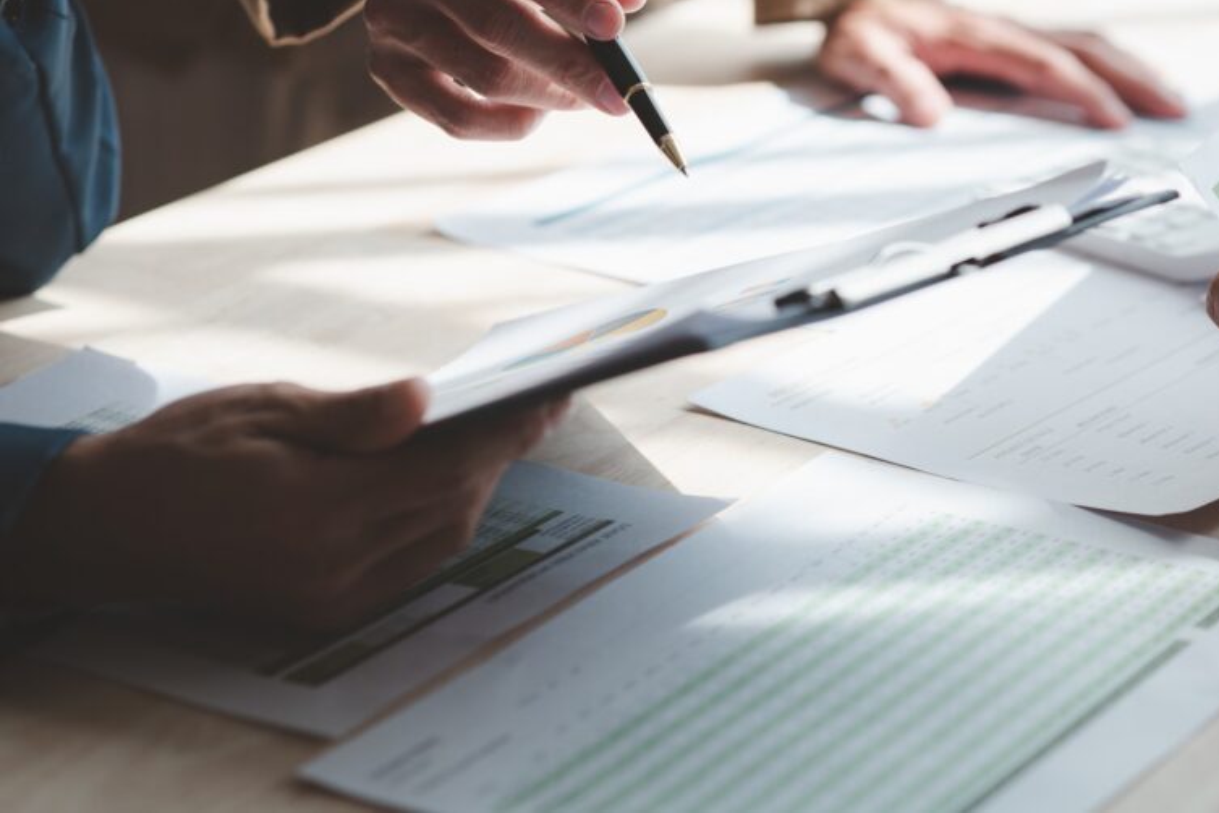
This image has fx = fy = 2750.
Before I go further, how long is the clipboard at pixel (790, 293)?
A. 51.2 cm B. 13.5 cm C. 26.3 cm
C
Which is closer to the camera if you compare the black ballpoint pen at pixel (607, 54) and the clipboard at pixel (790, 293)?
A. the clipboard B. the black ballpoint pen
A
